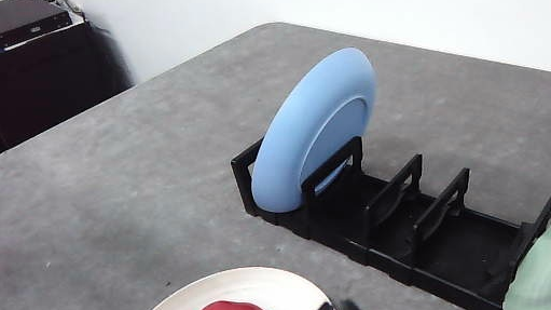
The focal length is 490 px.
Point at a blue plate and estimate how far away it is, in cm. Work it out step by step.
Location: (325, 110)
Endpoints: (253, 196), (369, 63)
Size in pixels = √((369 − 253)² + (196 − 63)²) = 176 px
True size ≈ 18.3 cm
Distance from the camera = focal length × true size / size in pixels = 490 × 18.3 / 176 = 50.9 cm
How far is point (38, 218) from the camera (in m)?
0.65
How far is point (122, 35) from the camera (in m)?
1.64
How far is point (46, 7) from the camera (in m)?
1.62
